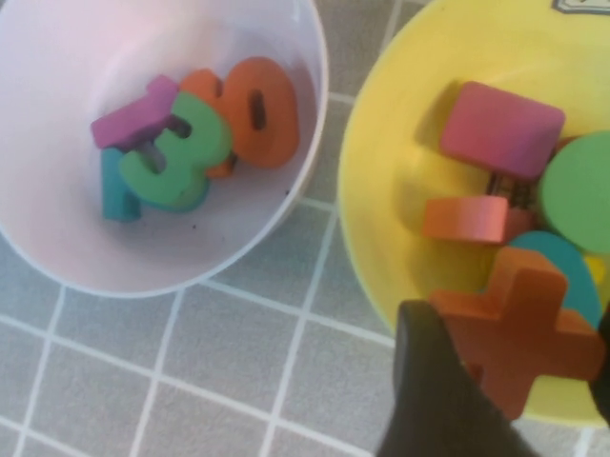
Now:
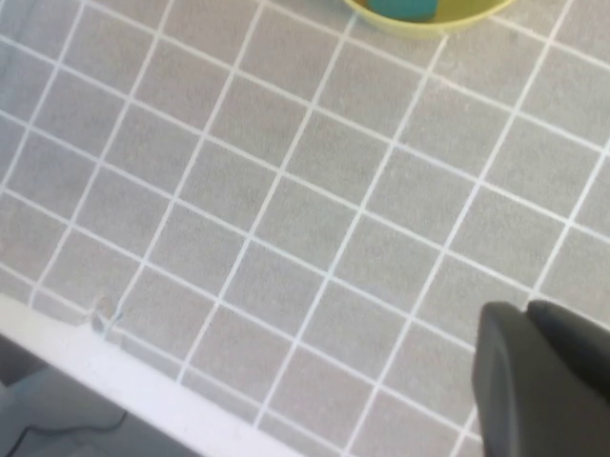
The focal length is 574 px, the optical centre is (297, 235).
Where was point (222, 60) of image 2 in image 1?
[255, 402]
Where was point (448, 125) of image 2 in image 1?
out of view
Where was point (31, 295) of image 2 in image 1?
out of view
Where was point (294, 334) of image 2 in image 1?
out of view
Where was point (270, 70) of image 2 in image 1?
[331, 414]
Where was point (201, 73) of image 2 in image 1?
[227, 425]
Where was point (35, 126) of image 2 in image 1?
out of view
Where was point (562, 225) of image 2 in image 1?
out of view
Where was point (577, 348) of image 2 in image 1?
on the gripper
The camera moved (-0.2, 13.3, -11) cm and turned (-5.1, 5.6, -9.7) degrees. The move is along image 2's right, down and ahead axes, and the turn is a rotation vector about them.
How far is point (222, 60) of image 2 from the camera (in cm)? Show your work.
Same point in image 1: (255, 402)
Lens distortion: small
With the camera's turn undone = (255, 402) rotated by (5.1, -5.6, 9.7) degrees = (176, 336)
Disparity in y = 336 - 60 = 276 px
Pixels from centre = 336 - 235 = 101 px
Depth = (focal length * move down - pixels from centre * move ahead) / disparity = (574 * 13.3 - 101 * (-11)) / 276 = (7634.2 - (-1111)) / 276 = 8745.2 / 276 = 31.7 cm
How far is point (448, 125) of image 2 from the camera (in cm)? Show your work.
Same point in image 1: out of view, so can't triangulate
Depth by eye: about 29.9 cm
